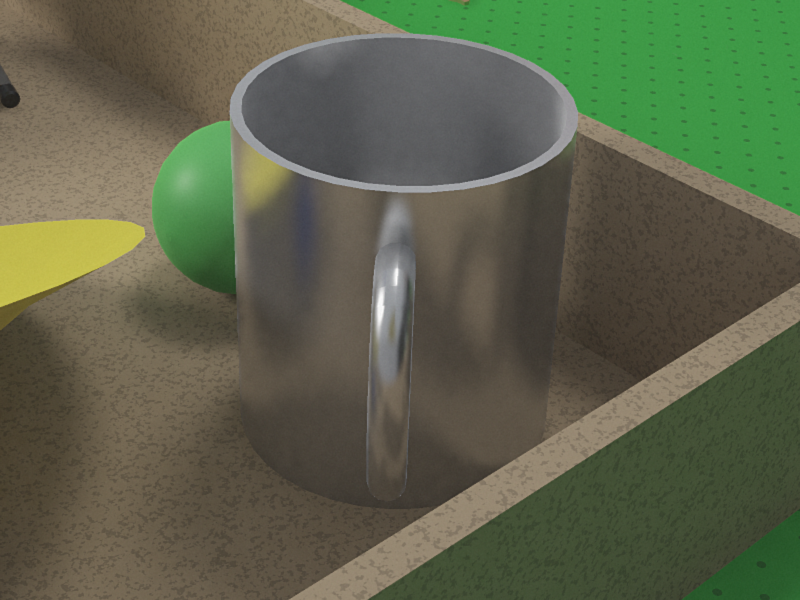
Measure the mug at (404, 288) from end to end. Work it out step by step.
True span ~ 13.5 cm
Opposite edges: (404, 33), (404, 508)
Apparent span = 508 - 33 = 475 px
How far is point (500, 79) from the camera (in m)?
0.43
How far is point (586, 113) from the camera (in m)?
0.62
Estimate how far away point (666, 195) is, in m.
0.43
